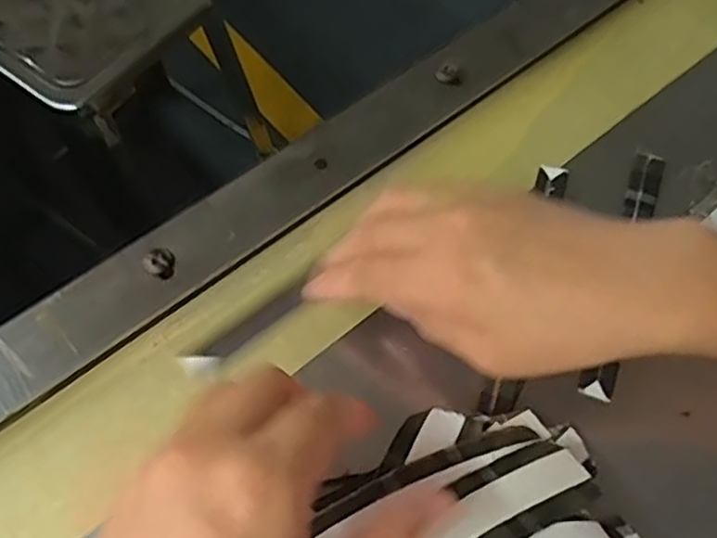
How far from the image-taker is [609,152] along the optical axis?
0.38 metres

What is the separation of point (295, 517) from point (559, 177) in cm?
24.6

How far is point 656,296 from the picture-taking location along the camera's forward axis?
0.818ft

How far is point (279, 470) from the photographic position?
7.63 inches

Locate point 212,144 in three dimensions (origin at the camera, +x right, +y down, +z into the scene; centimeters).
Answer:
(-28.2, -24.3, 138.3)

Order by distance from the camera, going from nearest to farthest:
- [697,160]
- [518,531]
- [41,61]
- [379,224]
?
[518,531] < [379,224] < [697,160] < [41,61]

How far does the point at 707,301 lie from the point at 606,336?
0.125 feet

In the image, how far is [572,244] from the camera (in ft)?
0.86

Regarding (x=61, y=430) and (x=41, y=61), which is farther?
(x=41, y=61)

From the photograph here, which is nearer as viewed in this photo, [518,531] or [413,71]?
[518,531]

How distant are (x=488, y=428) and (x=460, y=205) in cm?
9.3

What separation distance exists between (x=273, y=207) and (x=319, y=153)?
3.9cm

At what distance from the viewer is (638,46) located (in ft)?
1.34

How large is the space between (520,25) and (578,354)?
223 millimetres

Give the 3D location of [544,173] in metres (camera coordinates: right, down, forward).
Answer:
(0.100, -0.051, 0.371)

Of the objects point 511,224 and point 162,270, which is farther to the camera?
point 162,270

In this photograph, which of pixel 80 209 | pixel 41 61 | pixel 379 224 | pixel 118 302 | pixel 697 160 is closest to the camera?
pixel 379 224

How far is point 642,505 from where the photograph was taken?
294mm

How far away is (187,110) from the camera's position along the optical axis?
54.00 inches

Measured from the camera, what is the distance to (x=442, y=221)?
0.28 meters

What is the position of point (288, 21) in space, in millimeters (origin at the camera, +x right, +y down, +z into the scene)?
(-167, -597, 1706)

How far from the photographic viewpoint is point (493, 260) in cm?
26.3
